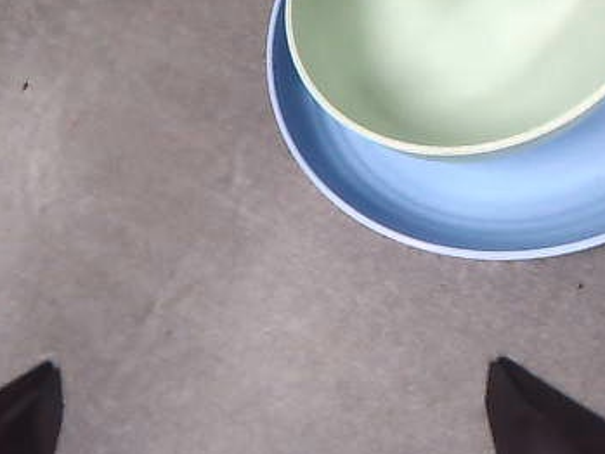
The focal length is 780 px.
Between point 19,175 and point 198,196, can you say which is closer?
point 198,196

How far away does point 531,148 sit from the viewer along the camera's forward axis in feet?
1.052

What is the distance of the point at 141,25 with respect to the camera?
0.405 m

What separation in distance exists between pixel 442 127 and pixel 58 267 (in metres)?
0.196

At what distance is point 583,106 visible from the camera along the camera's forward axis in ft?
0.881

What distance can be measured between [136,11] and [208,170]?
106 millimetres

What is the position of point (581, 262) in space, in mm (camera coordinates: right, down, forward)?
(106, 13, 305)

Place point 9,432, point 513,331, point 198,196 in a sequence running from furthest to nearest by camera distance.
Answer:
point 198,196 → point 513,331 → point 9,432

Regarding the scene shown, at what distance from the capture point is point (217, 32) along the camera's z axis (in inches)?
15.29

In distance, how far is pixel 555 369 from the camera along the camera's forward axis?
0.973ft

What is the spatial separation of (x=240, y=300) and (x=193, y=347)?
1.15 inches

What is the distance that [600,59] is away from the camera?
0.306 meters

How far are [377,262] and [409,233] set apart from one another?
2.6 cm

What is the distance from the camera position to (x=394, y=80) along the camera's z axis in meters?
0.349

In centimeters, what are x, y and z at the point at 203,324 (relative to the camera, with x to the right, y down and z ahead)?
(-4.4, 4.4, 34.7)

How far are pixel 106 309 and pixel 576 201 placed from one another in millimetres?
212

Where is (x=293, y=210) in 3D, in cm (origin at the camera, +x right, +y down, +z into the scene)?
(-0.4, -0.7, 34.9)

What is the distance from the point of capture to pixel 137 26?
0.406 meters

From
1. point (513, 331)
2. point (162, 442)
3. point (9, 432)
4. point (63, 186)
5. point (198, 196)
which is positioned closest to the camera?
point (9, 432)

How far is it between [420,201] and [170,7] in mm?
174

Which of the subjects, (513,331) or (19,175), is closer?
(513,331)

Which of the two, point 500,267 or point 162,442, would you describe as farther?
point 162,442

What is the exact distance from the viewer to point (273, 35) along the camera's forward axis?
1.146ft
